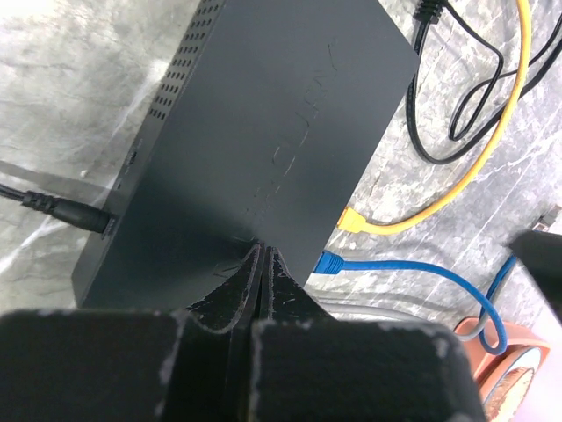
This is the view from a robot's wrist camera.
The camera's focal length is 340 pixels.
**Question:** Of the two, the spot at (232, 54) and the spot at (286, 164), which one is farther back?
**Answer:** spot at (286, 164)

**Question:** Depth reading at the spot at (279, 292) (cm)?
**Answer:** 9.3

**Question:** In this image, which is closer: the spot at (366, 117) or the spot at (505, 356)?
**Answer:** spot at (366, 117)

